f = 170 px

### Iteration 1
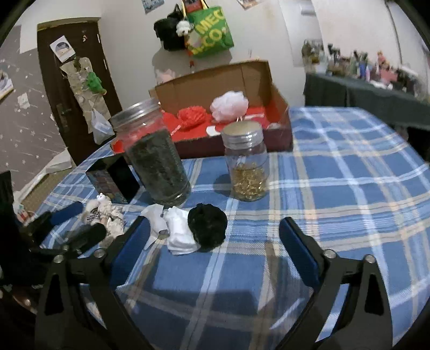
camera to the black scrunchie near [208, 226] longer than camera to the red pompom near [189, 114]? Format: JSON {"value": false}
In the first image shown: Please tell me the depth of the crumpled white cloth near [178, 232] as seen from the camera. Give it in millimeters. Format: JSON {"value_mm": 143}
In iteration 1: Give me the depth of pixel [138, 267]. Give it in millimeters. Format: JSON {"value_mm": 136}

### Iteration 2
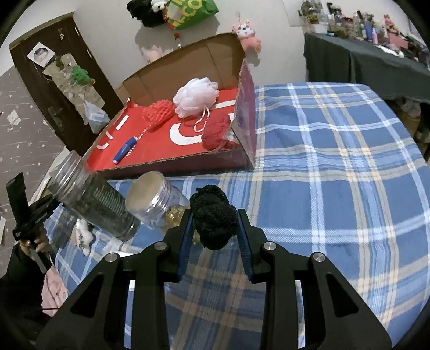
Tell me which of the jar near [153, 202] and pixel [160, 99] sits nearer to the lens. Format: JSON {"value": "jar near [153, 202]"}
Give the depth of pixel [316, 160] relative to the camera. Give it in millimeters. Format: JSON {"value_mm": 166}
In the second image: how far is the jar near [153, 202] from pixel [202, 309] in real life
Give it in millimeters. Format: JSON {"value_mm": 107}
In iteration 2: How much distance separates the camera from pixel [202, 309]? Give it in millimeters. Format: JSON {"value_mm": 110}

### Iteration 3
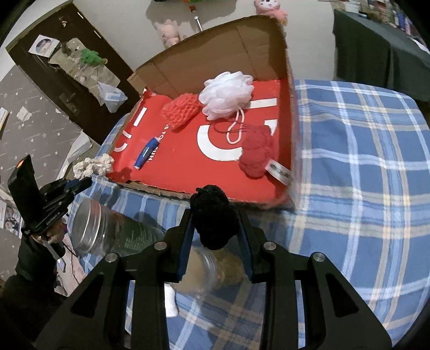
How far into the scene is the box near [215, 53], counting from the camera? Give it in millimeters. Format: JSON {"value_mm": 266}
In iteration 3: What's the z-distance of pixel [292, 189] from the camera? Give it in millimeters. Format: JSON {"value_mm": 113}
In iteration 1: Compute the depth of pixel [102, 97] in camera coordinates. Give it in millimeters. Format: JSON {"value_mm": 1245}
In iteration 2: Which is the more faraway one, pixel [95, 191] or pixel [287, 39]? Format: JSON {"value": "pixel [287, 39]"}
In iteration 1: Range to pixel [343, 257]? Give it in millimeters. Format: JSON {"value_mm": 93}
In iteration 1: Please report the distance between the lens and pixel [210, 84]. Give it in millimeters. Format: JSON {"value_mm": 437}
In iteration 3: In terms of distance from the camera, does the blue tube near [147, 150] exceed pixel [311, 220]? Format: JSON {"value": true}
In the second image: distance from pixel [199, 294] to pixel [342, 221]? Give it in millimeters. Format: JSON {"value_mm": 148}
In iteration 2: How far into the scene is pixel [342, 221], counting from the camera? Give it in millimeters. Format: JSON {"value_mm": 113}
